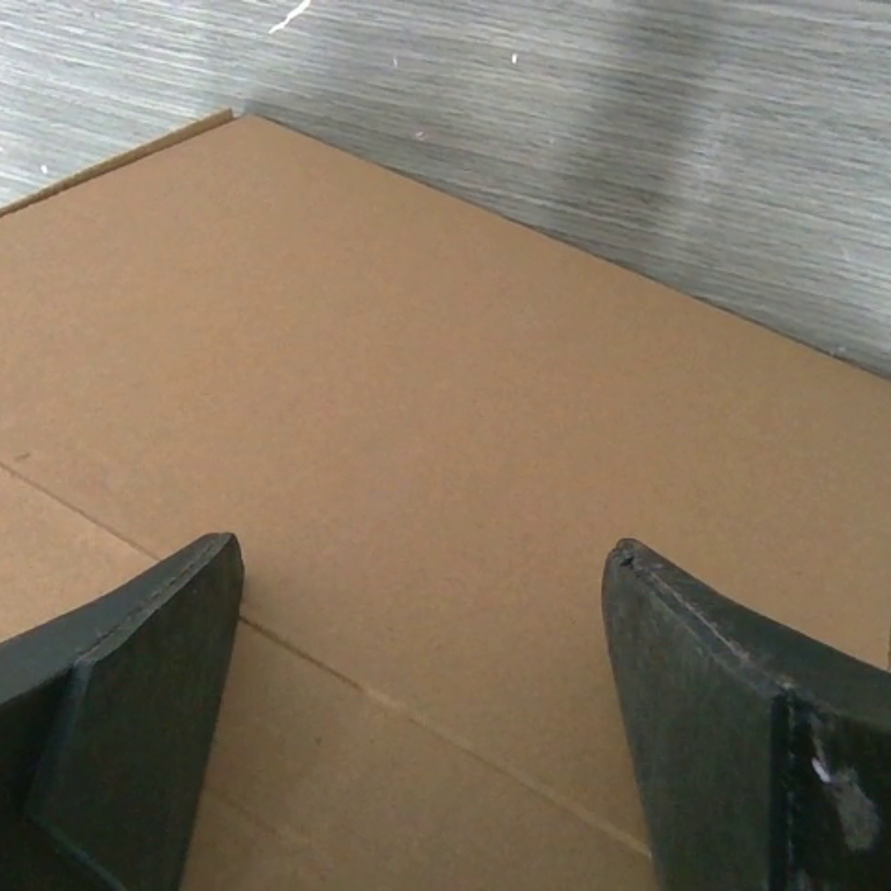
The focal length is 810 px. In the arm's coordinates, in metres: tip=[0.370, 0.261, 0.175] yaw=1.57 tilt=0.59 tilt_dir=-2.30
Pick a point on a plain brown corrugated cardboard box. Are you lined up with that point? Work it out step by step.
Plain brown corrugated cardboard box: at (242, 342)
Spot straight below the gripper: (548, 402)
Error right in the picture ≈ -0.073 m
Error up in the picture ≈ 0.014 m
Picture right, in the arm's axes = (cos(yaw), sin(yaw)) = (cos(1.57), sin(1.57)) = (0.001, 1.000)
Picture up, in the arm's axes = (-sin(yaw), cos(yaw)) = (-1.000, 0.001)
Move = error right × picture right + error up × picture up = -0.073 × (0.001, 1.000) + 0.014 × (-1.000, 0.001) = (-0.014, -0.073) m
Target = tip + move = (0.370, 0.261) + (-0.014, -0.073) = (0.356, 0.188) m
Length of the move = √((-0.014)² + (-0.073)²) = 0.074 m
Lined up (within 0.02 m)? 0.074 ≥ 0.02, so no
